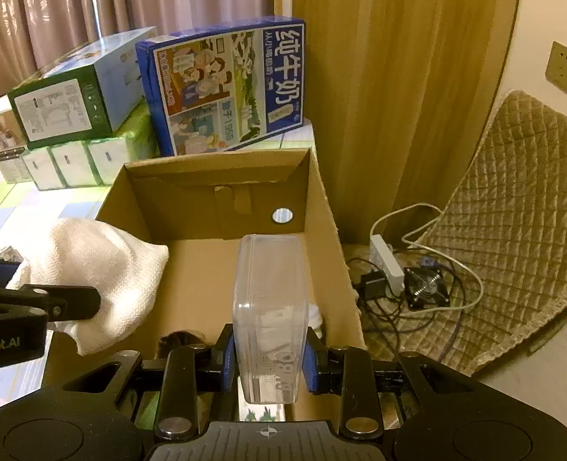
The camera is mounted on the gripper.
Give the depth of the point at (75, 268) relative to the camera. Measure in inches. Around 5.9 inches.
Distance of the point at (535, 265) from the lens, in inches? Around 17.5 inches.
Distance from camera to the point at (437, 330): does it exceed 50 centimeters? Yes.
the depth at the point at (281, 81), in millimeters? Around 542 millimeters.
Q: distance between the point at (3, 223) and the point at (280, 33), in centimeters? Around 62.9 centimeters.
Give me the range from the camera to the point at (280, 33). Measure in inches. Around 18.8 inches.
